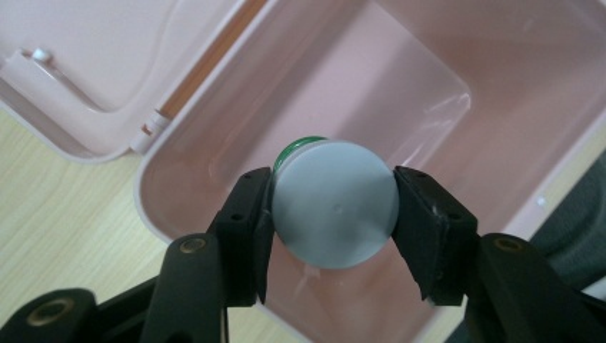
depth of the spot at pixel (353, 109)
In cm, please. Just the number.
26.8
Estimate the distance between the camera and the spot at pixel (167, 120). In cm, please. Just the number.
13.6
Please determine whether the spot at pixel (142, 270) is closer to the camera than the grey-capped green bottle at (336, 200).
no
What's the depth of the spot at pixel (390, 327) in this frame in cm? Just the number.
17.0
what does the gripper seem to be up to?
it's holding a round-topped item over an open pink box, seemingly to put it in or take it out.
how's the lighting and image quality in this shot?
it's a bit dim and soft, but the main things are still easy to make out.
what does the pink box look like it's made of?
smooth, shiny plastic
